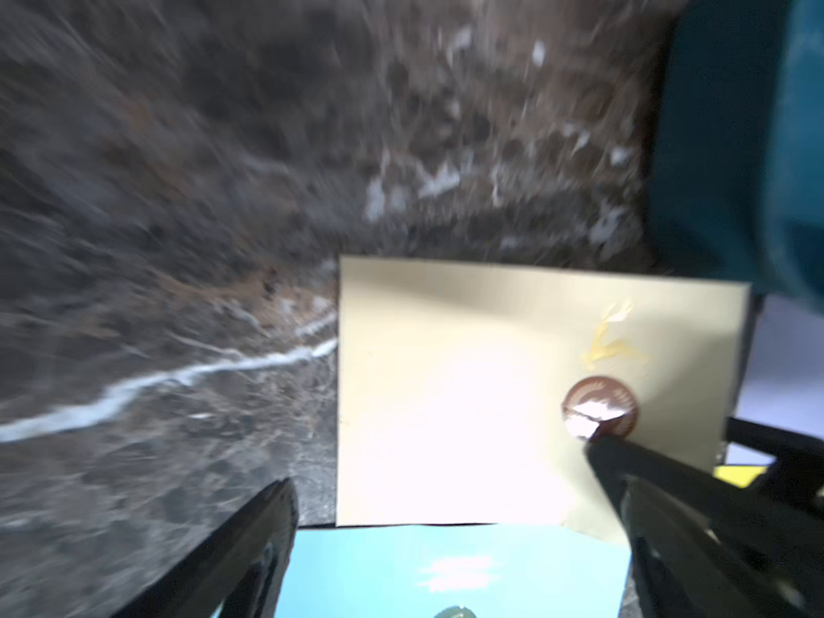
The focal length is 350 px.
which way does the cream envelope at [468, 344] need to move to get to the round brown seal? left or right?
Right.
If the gripper fingers can only open to 1 cm, is the round brown seal narrow enough to fit between them? Return a boolean.
False
